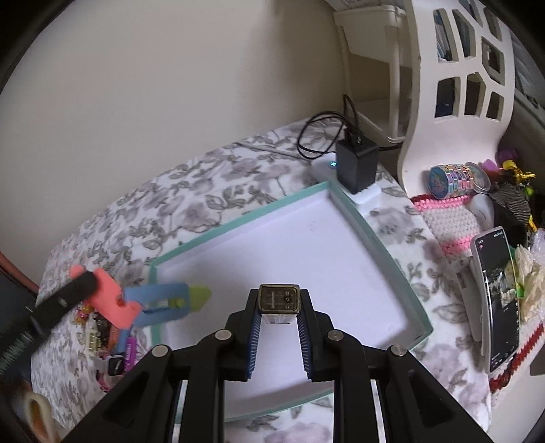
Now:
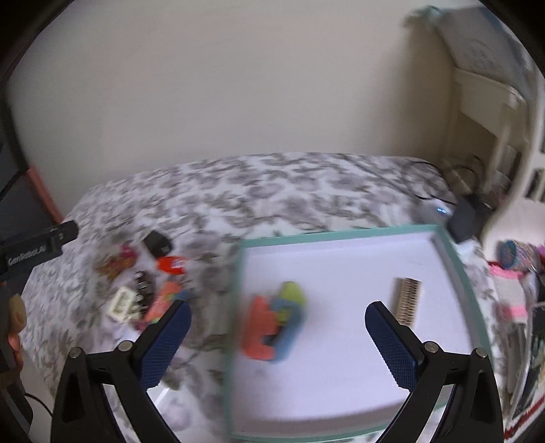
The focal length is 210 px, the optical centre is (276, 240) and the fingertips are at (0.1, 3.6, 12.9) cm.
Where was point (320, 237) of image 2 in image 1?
[211, 235]
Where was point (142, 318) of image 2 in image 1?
[106, 348]
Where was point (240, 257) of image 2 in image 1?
[155, 274]
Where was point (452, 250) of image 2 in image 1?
[349, 203]
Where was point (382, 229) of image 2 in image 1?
[269, 205]
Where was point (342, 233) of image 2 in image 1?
[230, 224]
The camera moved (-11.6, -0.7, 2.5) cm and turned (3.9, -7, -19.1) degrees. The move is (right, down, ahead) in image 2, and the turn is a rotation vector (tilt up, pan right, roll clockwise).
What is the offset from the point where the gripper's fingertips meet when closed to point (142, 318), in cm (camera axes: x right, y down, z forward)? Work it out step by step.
Match in image 1: (106, 348)
Lens distortion: too large to triangulate
Estimated depth: about 22.3 cm
Right of the camera: about -17.7 cm
Down from the camera: about 10.4 cm
From the fingertips = (right, down, depth) - fingertips = (-17.7, 10.4, 22.3) - (0.1, 3.6, 12.9) = (-17.8, 6.8, 9.4) cm
Is that point where the fingertips would close? no
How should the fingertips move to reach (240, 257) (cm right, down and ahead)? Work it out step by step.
Match in image 1: (155, 274)
Lens distortion: too large to triangulate
Estimated depth: about 25.9 cm
Right of the camera = (x - centre x) * depth / focal length = (240 - 276) * 25.9 / 210 = -4.4 cm
Down from the camera = (y - centre y) * depth / focal length = (257 - 240) * 25.9 / 210 = 2.1 cm
From the fingertips = (right, down, depth) - fingertips = (-4.4, 2.1, 25.9) - (0.1, 3.6, 12.9) = (-4.5, -1.5, 13.0) cm
Is that point where the fingertips would close? no
